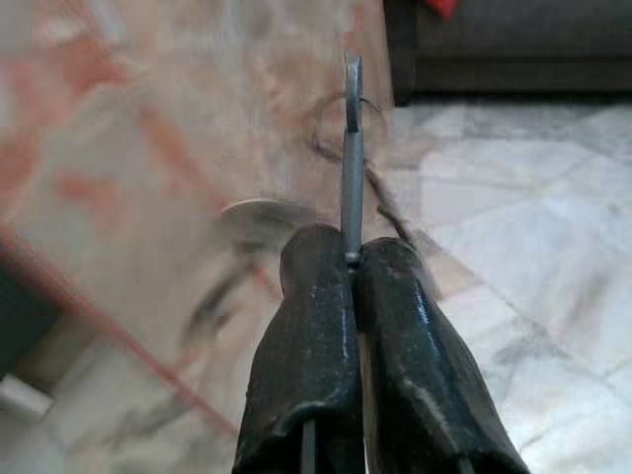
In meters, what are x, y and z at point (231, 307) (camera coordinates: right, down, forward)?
(-0.083, 0.066, 0.388)

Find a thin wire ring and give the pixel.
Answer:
(340, 123)

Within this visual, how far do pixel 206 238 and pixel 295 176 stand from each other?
0.600ft

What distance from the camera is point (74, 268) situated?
0.235m

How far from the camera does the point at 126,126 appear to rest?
260 millimetres

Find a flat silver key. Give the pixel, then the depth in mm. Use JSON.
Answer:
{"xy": [352, 148], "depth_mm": 104}

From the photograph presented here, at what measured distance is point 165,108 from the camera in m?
0.289

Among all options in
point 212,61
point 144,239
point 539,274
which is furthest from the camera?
point 539,274

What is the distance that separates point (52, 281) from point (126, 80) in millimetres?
131

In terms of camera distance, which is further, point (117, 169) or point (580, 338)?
point (580, 338)

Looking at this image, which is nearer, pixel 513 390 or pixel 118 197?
pixel 118 197

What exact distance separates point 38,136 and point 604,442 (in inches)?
36.38

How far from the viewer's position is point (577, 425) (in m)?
0.746

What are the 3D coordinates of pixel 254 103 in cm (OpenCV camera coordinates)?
(-6.3, -13.3, 39.9)

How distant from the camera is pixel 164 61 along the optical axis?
28.5cm

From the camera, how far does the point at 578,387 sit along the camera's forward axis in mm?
788

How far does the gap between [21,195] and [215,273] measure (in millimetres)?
174

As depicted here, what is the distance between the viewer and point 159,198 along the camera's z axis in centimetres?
29.1

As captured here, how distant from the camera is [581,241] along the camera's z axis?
39.58 inches
